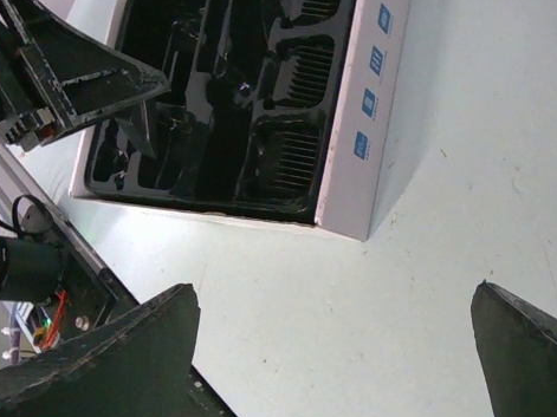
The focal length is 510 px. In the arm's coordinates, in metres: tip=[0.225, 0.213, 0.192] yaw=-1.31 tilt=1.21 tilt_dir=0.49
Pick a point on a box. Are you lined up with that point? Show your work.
Box: pixel (351, 119)
Going straight down, the gripper lands at: (495, 332)
Offset right in the picture ≈ -0.065 m
Offset up in the picture ≈ 0.130 m
Picture right, in the arm's axes = (cos(yaw), sin(yaw)) = (cos(-1.31), sin(-1.31)) = (0.258, -0.966)
Picture up, in the arm's axes = (-sin(yaw), cos(yaw)) = (0.966, 0.258)
Move = offset right · picture right + offset up · picture up = -0.065 · (0.258, -0.966) + 0.130 · (0.966, 0.258) = (0.109, 0.096) m
New position = tip + move = (0.225, 0.213) + (0.109, 0.096) = (0.334, 0.309) m
Distance to move = √(0.109² + 0.096²) = 0.145 m
Lined up (within 0.02 m)? 0.145 ≥ 0.02, so no
